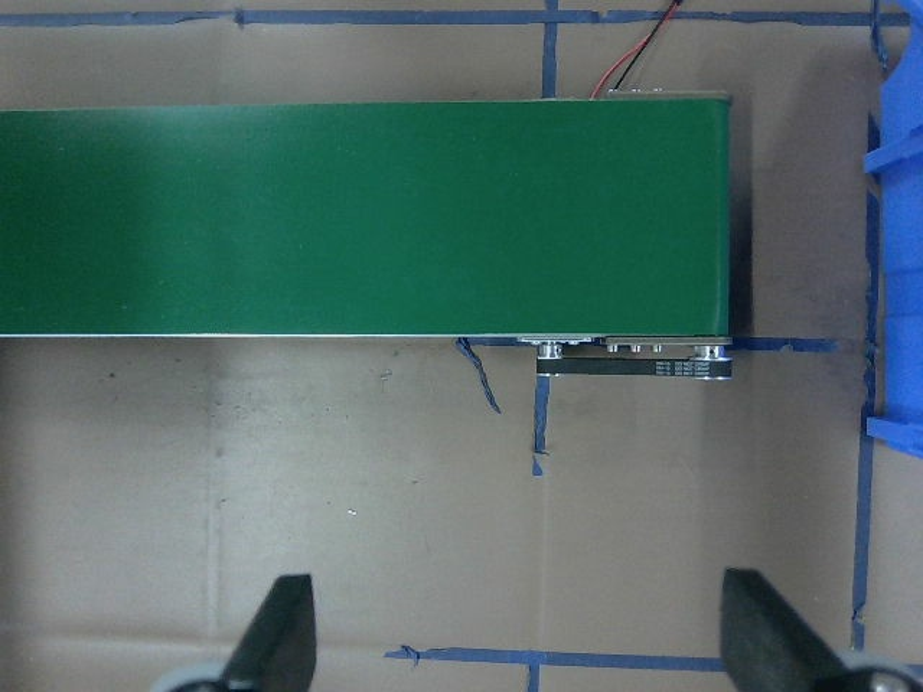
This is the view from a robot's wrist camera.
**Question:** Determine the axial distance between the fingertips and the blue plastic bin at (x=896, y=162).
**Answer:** 0.304 metres.

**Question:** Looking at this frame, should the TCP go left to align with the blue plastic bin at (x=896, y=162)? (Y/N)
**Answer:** N.

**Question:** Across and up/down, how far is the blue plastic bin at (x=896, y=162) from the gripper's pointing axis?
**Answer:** Right by 0.275 metres, up by 0.148 metres.

